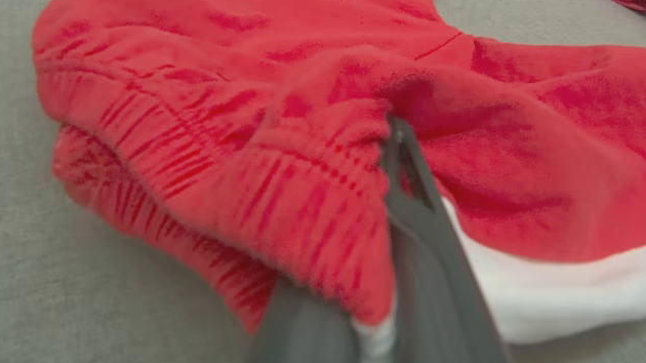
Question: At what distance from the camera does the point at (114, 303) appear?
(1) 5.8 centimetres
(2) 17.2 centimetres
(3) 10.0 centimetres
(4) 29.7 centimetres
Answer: (2) 17.2 centimetres

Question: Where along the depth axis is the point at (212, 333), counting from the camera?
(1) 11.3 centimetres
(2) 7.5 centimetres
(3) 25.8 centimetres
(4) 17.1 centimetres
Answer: (4) 17.1 centimetres

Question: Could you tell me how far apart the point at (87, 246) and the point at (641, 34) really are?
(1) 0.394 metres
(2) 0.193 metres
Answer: (1) 0.394 metres

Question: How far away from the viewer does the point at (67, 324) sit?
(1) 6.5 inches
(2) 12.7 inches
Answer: (1) 6.5 inches

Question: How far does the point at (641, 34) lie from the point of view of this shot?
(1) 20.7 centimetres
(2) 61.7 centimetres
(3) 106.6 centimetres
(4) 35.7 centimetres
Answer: (4) 35.7 centimetres

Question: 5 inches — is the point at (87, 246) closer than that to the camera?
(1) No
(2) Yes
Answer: (1) No

